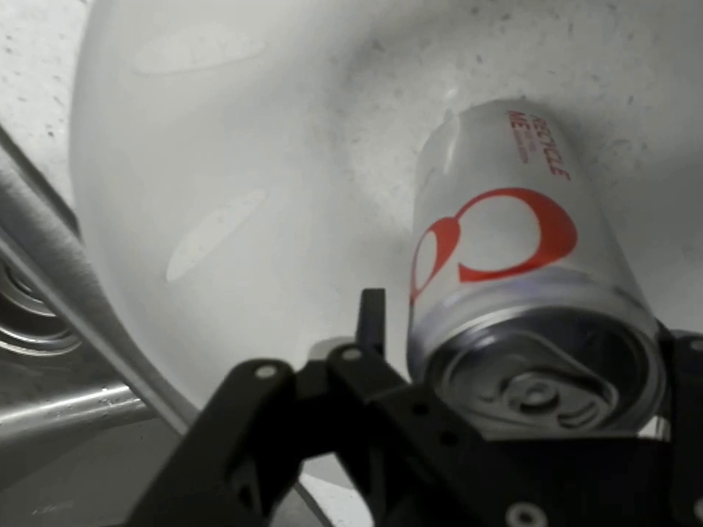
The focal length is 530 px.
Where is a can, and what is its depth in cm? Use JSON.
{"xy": [532, 330], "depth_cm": 11.8}
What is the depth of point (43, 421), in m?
0.47
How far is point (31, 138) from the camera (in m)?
0.20
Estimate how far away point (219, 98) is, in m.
0.18
